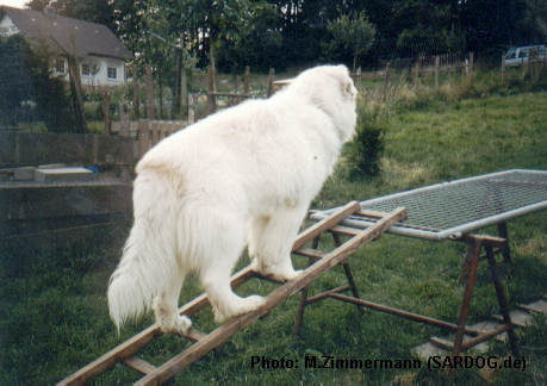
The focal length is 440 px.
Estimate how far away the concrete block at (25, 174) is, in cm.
474.6
